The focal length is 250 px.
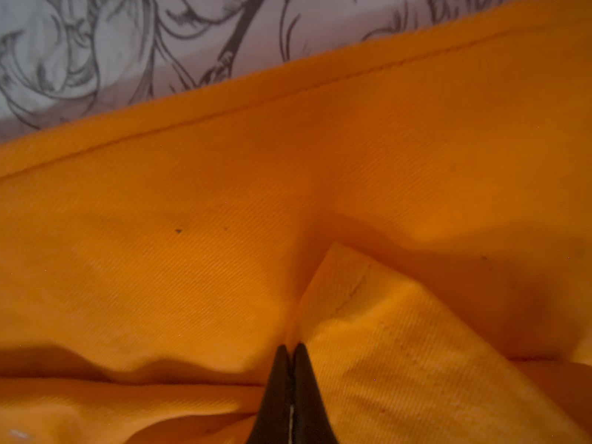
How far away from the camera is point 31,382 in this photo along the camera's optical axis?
0.372 ft

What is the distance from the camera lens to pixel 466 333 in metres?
0.10

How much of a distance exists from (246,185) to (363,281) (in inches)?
2.11

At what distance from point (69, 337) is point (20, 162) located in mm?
73

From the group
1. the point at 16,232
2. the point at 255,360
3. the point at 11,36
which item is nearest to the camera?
the point at 11,36

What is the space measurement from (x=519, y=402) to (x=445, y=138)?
0.10m

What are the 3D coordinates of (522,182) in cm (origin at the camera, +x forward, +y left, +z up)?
(8.5, -7.6, 1.3)

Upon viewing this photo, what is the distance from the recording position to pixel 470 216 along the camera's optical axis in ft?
0.29

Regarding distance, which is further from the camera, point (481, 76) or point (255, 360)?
point (255, 360)

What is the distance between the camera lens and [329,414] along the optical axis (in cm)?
11.9

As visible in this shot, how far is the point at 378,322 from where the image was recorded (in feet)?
0.33

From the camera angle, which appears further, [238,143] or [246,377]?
[246,377]

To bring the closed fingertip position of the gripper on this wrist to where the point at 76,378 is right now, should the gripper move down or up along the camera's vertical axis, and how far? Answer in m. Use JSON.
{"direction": "down", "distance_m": 0.021}

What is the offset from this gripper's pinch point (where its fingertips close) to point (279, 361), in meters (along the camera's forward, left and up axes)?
(-0.012, 0.004, 0.006)

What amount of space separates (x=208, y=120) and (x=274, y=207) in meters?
0.03

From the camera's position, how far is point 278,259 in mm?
98

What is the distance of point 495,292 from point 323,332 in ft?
0.23

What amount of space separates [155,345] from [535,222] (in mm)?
159

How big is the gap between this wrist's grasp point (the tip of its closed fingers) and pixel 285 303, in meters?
0.02

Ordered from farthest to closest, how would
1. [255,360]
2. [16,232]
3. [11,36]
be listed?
[255,360]
[16,232]
[11,36]

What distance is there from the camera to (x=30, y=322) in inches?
4.13

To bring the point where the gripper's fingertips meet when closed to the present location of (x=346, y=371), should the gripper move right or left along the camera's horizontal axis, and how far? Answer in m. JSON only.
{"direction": "right", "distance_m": 0.024}

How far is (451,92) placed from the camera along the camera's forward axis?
0.08 metres

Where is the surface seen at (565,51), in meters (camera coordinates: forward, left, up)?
(0.071, -0.076, 0.045)

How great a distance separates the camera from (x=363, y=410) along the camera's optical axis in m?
0.12

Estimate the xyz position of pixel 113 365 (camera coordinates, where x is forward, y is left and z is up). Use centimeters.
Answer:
(11.5, 8.5, -6.2)
